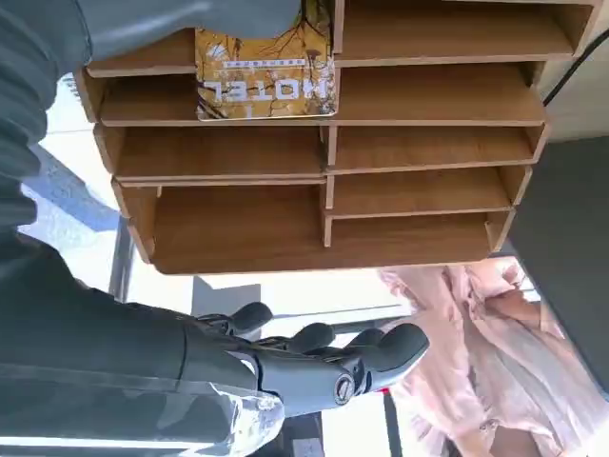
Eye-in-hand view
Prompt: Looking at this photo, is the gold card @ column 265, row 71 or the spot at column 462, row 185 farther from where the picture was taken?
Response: spot at column 462, row 185

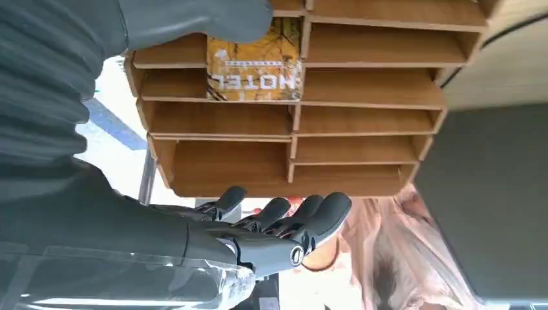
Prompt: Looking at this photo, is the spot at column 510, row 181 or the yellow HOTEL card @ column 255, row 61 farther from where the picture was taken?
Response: spot at column 510, row 181

